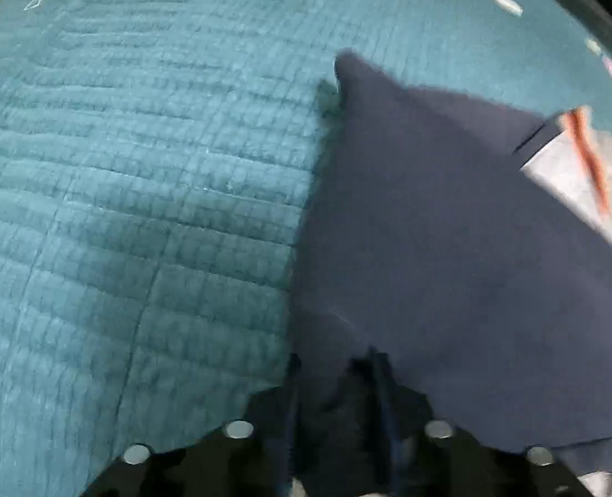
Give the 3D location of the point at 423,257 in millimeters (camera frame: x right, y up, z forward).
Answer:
(50, -3, 140)

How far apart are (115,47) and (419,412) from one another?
252 mm

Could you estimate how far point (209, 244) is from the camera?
13.6cm

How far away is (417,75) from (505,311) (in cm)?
15.3

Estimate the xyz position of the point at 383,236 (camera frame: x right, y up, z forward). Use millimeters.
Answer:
(32, 5, 142)

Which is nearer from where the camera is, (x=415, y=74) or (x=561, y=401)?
(x=561, y=401)

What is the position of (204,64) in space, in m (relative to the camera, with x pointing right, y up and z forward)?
(-0.059, 0.106, 0.170)

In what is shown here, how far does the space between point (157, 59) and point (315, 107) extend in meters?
0.101

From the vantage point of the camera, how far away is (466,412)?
4.79 inches

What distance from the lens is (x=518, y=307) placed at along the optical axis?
5.48 inches

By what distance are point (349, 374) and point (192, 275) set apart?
72 millimetres

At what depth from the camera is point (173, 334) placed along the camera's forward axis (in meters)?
0.121

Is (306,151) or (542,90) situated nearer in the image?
(306,151)

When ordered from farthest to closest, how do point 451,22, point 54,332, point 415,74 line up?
1. point 451,22
2. point 415,74
3. point 54,332

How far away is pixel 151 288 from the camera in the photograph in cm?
12.6

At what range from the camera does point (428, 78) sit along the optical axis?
0.193m

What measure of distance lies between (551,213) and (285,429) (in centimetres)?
17.9

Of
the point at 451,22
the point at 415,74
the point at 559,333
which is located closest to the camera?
the point at 559,333

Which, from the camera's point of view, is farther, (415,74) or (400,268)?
(415,74)

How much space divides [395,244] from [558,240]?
103mm

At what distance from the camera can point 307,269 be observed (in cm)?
13.5

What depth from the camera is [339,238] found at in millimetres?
140

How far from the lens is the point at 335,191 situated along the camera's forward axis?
0.481 ft
